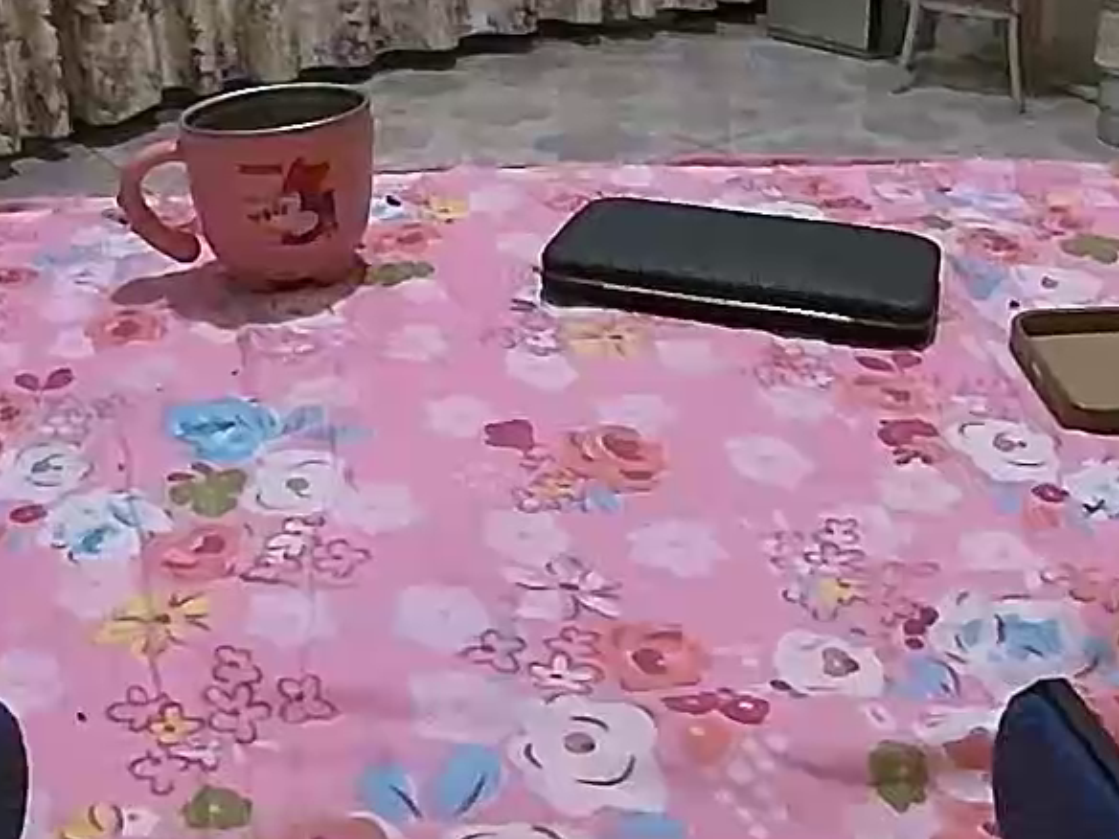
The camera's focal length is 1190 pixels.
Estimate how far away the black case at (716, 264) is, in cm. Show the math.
Actual size ≈ 15.3 cm
Endpoints: (551, 242), (938, 295)
Size in the image = √((938 - 551)² + (295 - 242)²) = 391 px
Depth = focal length × actual size / size in the image = 1190 × 15.3 / 391 = 46.6 cm
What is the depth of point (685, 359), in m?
0.411
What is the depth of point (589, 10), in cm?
296.4
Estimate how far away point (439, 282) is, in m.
0.478
